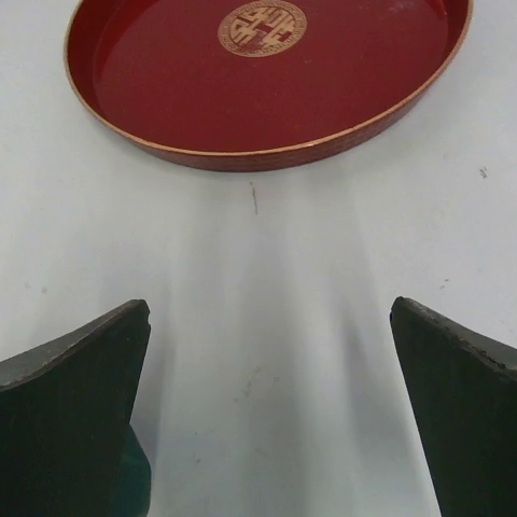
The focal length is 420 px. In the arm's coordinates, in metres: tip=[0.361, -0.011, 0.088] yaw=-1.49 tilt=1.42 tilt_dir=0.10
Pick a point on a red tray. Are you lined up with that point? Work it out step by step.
Red tray: at (267, 75)
Going straight down, the gripper lands at: (290, 368)
Gap right in the image ≈ -0.010 m
Gap up in the image ≈ 0.216 m
Image right, in the arm's axes = (cos(yaw), sin(yaw)) = (cos(-1.49), sin(-1.49)) = (0.081, -0.997)
Image up, in the arm's axes = (-sin(yaw), cos(yaw)) = (0.997, 0.081)
Move = gap right × image right + gap up × image up = -0.010 × (0.081, -0.997) + 0.216 × (0.997, 0.081) = (0.215, 0.027) m
Goal = tip + move = (0.361, -0.011) + (0.215, 0.027) = (0.576, 0.016) m
Length of the move = √(0.215² + 0.027²) = 0.217 m
Lined up (within 0.02 m)? 0.217 ≥ 0.02, so no
